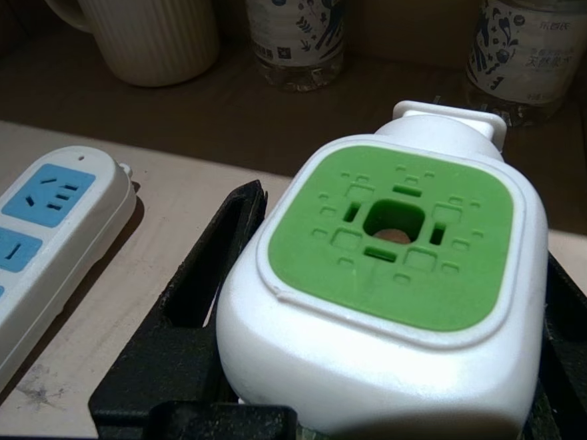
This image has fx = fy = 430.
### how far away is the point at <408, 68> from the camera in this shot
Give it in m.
Around 0.333 m.

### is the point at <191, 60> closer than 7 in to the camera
nope

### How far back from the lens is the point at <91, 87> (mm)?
351 mm, roughly.

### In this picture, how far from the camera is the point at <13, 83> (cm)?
Its depth is about 36.7 cm.

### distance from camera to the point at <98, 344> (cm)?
Somewhere near 21.0 cm.

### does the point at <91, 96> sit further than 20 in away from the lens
nope

